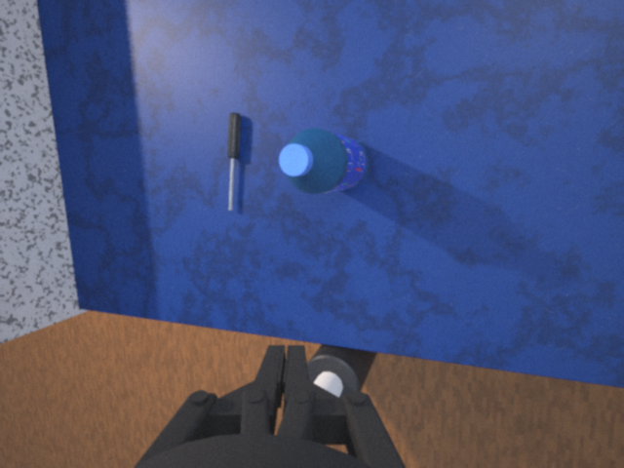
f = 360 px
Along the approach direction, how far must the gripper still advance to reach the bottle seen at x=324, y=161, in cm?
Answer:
25.9 centimetres
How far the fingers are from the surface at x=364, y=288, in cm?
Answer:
39.9 centimetres
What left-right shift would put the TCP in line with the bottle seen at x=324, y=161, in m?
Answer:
right by 0.019 metres
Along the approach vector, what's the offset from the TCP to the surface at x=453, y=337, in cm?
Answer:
31.5 centimetres
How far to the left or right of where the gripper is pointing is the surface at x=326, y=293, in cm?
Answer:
right by 2.7 centimetres
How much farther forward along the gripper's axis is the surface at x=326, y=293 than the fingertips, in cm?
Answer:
38.3 centimetres
